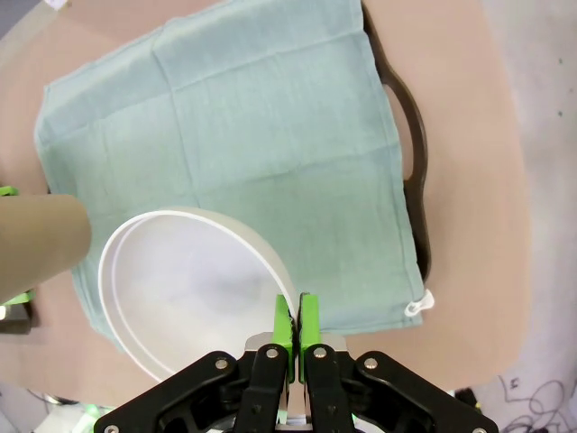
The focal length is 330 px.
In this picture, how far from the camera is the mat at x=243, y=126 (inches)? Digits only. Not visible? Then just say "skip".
11.5

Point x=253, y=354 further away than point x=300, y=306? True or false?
false

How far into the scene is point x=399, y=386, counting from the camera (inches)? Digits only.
3.5

